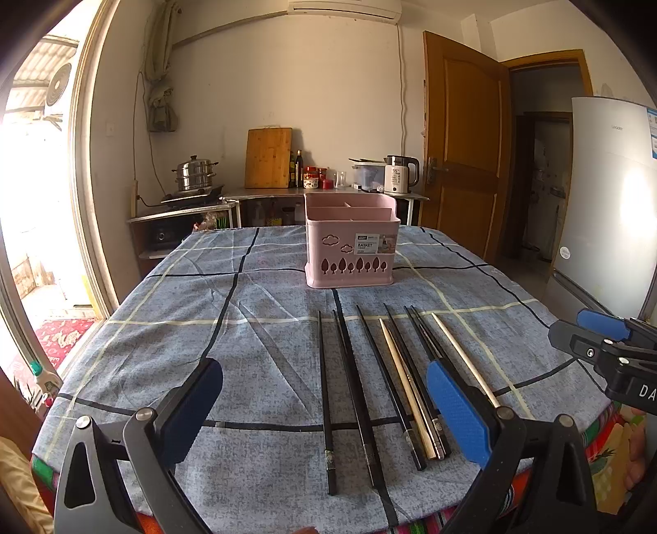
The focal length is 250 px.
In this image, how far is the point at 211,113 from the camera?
53.91 inches

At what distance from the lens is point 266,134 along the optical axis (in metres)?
1.485

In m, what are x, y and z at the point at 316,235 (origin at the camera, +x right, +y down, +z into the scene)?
(-0.013, -0.077, 0.374)

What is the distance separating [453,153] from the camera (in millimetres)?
1343

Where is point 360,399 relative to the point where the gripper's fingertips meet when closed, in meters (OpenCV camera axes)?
(0.032, 0.069, 0.087)

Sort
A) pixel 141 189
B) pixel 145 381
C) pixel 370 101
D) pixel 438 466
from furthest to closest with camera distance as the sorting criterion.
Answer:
pixel 370 101 → pixel 141 189 → pixel 145 381 → pixel 438 466

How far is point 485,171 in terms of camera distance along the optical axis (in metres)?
1.412

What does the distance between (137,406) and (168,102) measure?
2068 millimetres

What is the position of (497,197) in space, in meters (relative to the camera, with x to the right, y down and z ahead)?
(1.318, -0.691, 1.515)

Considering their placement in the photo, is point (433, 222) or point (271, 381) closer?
point (271, 381)

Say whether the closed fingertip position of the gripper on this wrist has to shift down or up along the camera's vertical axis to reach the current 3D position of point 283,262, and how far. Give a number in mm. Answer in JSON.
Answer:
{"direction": "up", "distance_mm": 84}

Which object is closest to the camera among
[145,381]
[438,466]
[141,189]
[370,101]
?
[438,466]

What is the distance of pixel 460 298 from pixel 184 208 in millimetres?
1405

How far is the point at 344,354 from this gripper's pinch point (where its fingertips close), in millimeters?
147

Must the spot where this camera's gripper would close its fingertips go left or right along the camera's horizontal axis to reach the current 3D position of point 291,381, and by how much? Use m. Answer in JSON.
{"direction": "left", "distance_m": 0.033}

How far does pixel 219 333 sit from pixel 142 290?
0.760ft

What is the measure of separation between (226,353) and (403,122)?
6.455 ft

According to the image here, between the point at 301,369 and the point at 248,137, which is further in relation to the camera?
the point at 248,137

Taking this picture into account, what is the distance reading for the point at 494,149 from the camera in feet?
4.368

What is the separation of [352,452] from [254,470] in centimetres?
7.8

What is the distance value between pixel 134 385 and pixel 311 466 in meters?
0.205

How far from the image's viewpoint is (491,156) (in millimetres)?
1358

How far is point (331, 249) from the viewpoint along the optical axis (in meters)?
0.387

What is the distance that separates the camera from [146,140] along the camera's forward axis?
117.5cm

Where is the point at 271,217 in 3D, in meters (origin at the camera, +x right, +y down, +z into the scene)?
(-0.375, -0.482, 1.668)

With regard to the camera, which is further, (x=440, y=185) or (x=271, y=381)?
(x=440, y=185)

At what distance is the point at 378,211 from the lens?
0.412 m
